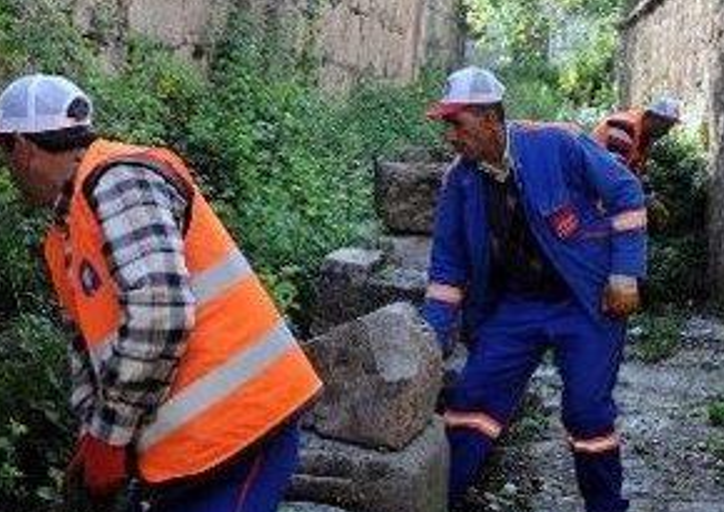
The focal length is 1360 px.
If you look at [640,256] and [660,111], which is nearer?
[640,256]

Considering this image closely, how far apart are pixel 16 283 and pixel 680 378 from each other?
12.7ft

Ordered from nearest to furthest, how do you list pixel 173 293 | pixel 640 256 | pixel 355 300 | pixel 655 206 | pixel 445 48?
1. pixel 173 293
2. pixel 640 256
3. pixel 355 300
4. pixel 655 206
5. pixel 445 48

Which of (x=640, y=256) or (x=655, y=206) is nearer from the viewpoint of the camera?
(x=640, y=256)

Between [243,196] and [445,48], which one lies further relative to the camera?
[445,48]

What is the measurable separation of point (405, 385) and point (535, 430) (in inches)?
78.1

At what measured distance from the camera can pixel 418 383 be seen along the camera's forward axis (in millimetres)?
4008

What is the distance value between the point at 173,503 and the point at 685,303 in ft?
20.9

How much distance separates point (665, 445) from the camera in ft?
19.1

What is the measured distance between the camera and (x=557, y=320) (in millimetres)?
4454

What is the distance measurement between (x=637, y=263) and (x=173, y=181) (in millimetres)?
1983

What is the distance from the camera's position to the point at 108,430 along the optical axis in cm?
294

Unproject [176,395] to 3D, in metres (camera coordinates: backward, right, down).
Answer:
(-2.97, -0.41, 0.31)

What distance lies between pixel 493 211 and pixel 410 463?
102 cm

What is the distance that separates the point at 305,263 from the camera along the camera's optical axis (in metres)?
5.91

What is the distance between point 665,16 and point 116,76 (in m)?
8.77

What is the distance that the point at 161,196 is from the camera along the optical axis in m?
2.93

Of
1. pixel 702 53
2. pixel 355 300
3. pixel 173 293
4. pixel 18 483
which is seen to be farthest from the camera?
pixel 702 53

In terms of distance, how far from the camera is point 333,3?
987cm

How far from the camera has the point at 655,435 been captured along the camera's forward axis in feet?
19.6

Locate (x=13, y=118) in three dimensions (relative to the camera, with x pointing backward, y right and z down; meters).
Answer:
(-3.08, -0.80, -0.31)

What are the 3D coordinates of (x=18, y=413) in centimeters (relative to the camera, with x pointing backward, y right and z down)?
(-376, -95, 44)

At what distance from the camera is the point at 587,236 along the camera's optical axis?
14.6 ft
